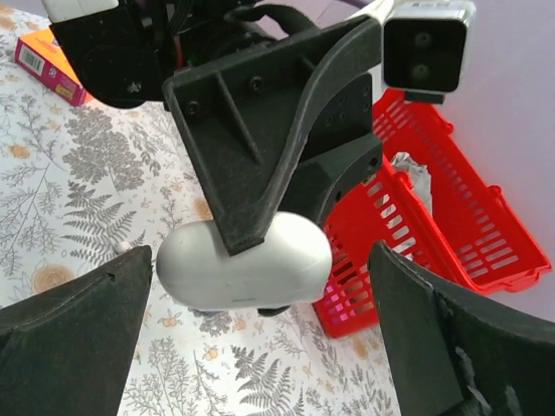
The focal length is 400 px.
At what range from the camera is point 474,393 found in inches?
3.05

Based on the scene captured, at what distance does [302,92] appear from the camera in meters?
0.172

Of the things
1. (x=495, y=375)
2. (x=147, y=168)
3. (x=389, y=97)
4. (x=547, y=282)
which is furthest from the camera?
(x=389, y=97)

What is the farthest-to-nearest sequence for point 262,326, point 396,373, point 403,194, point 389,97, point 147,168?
1. point 389,97
2. point 147,168
3. point 262,326
4. point 403,194
5. point 396,373

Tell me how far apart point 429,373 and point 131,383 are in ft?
1.219

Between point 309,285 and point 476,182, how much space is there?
0.645 metres

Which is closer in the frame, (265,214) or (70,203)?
(265,214)

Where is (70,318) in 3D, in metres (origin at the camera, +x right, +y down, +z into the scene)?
(-0.046, 0.024, 0.086)

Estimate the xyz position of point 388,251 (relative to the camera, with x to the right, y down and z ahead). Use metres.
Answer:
(0.037, 0.015, 0.134)

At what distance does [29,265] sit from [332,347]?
41.0 centimetres

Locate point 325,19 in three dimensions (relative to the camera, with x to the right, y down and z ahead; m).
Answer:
(0.111, -0.439, 0.915)

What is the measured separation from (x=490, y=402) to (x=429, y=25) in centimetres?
18.1

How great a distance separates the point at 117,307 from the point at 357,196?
442 millimetres

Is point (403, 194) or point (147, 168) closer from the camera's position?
point (403, 194)

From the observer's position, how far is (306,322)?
58.0 cm

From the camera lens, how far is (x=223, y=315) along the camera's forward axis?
50.2cm

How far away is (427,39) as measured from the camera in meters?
0.201

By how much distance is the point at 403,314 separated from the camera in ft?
0.376

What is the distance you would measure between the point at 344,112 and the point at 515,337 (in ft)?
0.529

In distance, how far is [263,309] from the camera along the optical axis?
161 millimetres

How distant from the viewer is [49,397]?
78mm

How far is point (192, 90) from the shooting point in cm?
16.4
